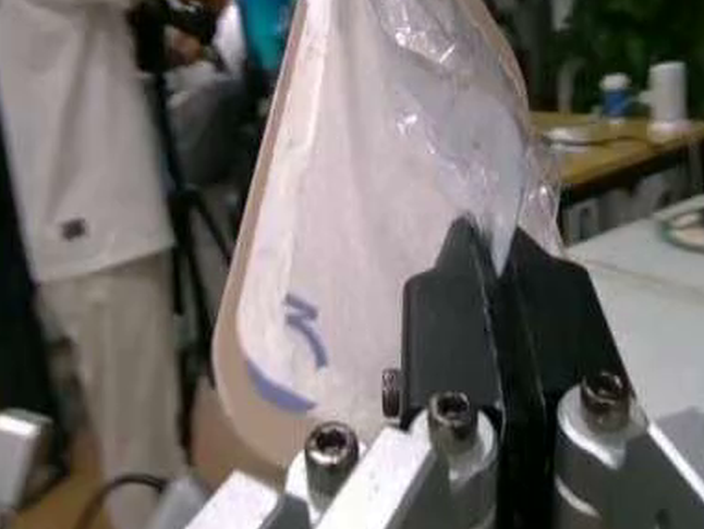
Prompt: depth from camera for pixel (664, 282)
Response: about 864 millimetres

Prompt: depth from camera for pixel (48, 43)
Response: about 1267 millimetres

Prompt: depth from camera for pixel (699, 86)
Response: about 2580 millimetres

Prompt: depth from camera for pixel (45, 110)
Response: about 1300 millimetres

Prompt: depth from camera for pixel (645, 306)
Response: about 810 millimetres

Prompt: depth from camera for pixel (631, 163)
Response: about 1633 millimetres

